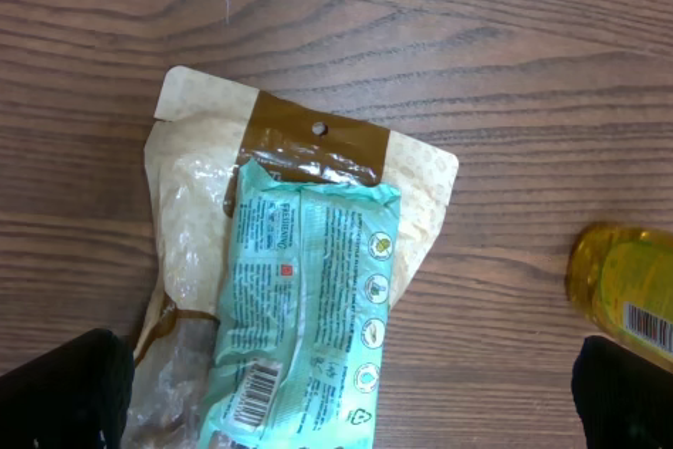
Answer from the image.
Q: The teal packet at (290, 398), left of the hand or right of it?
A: left
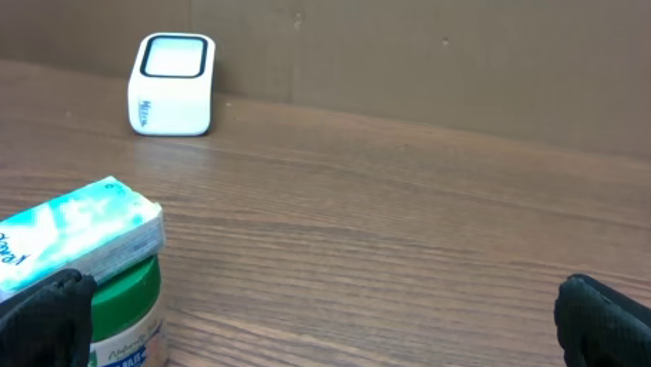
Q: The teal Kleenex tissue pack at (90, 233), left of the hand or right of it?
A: left
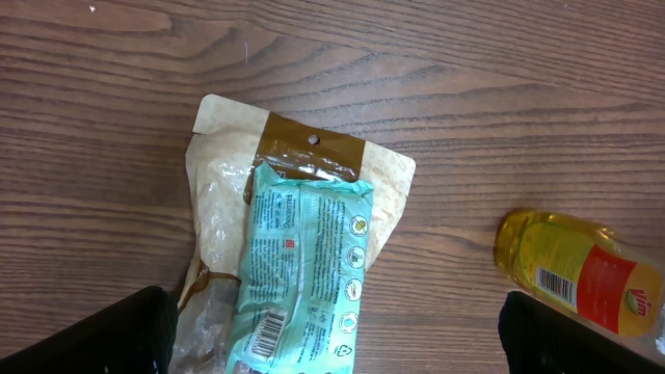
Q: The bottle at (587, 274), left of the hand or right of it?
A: right
